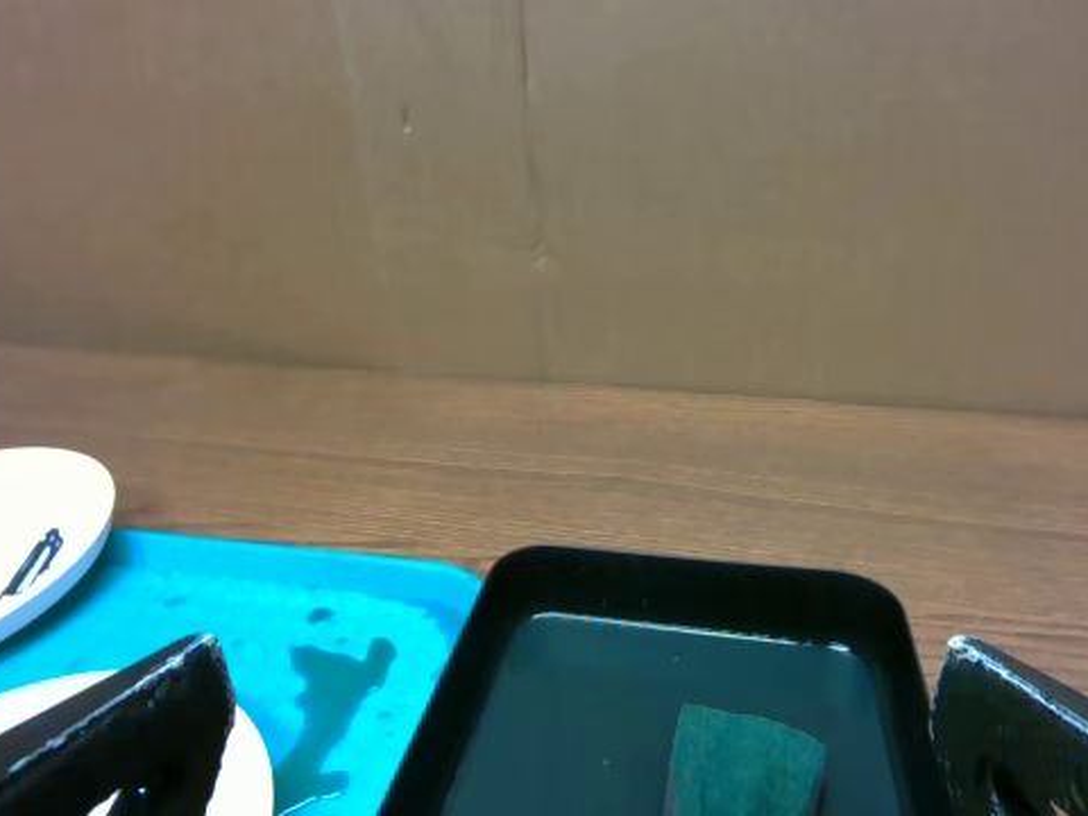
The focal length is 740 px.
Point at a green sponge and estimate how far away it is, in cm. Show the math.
Location: (749, 767)
Opposite edges: (672, 760), (823, 760)
Apparent size = 823 − 672 = 151 px
True size ≈ 5.5 cm
Distance from the camera = focal length × true size ÷ apparent size = 740 × 5.5 ÷ 151 = 27.0 cm
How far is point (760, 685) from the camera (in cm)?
32.9
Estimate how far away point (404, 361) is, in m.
0.69
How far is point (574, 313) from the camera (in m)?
0.62
